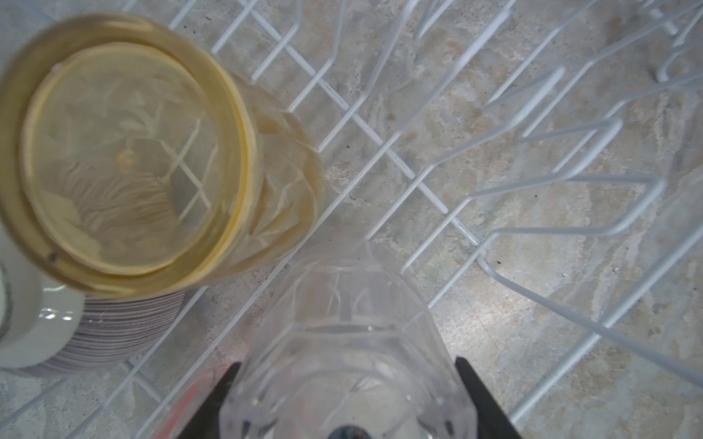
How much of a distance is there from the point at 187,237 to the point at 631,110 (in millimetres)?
251

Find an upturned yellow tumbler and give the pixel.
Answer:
(129, 146)

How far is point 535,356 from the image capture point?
0.619 feet

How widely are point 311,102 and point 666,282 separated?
0.251 meters

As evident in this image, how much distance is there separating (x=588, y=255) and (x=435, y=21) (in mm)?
169

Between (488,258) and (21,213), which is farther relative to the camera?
(488,258)

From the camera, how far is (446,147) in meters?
0.180

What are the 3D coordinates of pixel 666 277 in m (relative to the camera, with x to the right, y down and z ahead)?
(0.201, 0.034, 0.188)

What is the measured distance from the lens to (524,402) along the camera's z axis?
0.622 feet

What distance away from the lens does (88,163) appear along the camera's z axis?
0.220 ft

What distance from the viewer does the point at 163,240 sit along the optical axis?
2.67 inches

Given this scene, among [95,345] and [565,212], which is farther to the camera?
[565,212]

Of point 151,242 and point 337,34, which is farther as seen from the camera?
point 337,34

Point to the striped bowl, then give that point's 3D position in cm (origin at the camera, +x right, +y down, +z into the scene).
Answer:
(118,333), at (-10.9, 5.0, 12.6)

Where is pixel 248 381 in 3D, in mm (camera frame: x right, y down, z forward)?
(-27, 39, 71)

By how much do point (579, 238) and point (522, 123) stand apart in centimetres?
7.7

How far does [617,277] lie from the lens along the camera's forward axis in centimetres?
18.7

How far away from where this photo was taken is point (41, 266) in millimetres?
63

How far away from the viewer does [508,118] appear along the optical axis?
0.180 meters

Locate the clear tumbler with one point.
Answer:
(353, 308)
